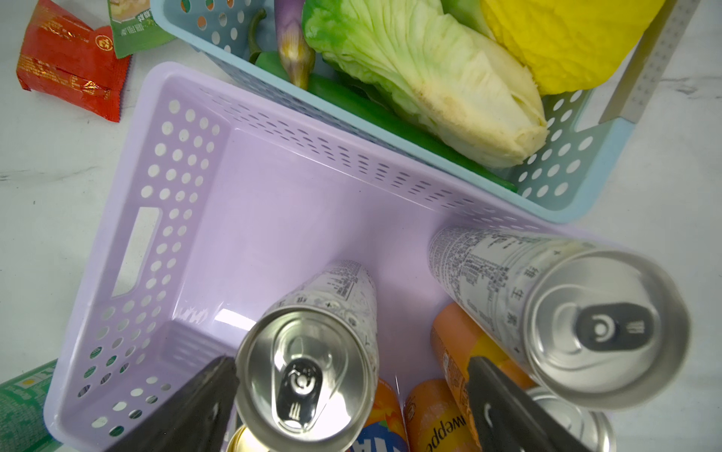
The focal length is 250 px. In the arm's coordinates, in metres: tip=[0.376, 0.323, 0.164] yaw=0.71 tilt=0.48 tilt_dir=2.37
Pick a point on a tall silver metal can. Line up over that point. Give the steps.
Tall silver metal can: at (308, 375)
Spot straight below the gripper: (354, 369)
Gap right in the picture ≈ -0.017 m
Gap up in the picture ≈ -0.001 m
Picture right, in the arm's axes = (cos(yaw), sin(yaw)) = (cos(0.71), sin(0.71)) = (0.758, 0.652)
Picture up, in the arm's axes = (-sin(yaw), cos(yaw)) = (-0.652, 0.758)
Move = gap right × picture right + gap up × picture up = -0.017 × (0.758, 0.652) + (-0.001) × (-0.652, 0.758) = (-0.012, -0.012) m
Target = tip + move = (0.376, 0.323) + (-0.012, -0.012) = (0.364, 0.311) m
Distance to move = √((-0.012)² + (-0.012)²) = 0.017 m
Already lined up (within 0.02 m)? 0.017 < 0.02, so yes
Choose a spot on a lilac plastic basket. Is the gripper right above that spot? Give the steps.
Lilac plastic basket: at (156, 219)
Spot straight below the gripper: (354, 369)
Gap right in the picture ≈ -0.162 m
Gap up in the picture ≈ 0.057 m
Picture right, in the arm's axes = (cos(yaw), sin(yaw)) = (cos(0.71), sin(0.71)) = (0.758, 0.652)
Picture up, in the arm's axes = (-sin(yaw), cos(yaw)) = (-0.652, 0.758)
Move = gap right × picture right + gap up × picture up = -0.162 × (0.758, 0.652) + 0.057 × (-0.652, 0.758) = (-0.160, -0.062) m
Target = tip + move = (0.376, 0.323) + (-0.160, -0.062) = (0.216, 0.261) m
Distance to move = √((-0.160)² + (-0.062)²) = 0.172 m
Lined up (within 0.02 m)? 0.172 ≥ 0.02, so no
